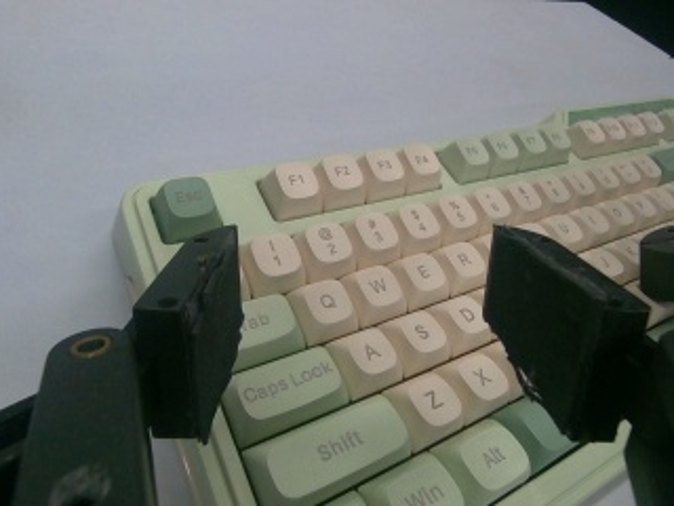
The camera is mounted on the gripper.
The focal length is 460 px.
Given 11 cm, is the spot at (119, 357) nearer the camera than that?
Yep
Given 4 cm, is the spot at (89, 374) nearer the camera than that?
Nope
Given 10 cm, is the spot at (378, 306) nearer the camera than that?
Nope
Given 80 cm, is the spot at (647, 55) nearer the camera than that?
Yep
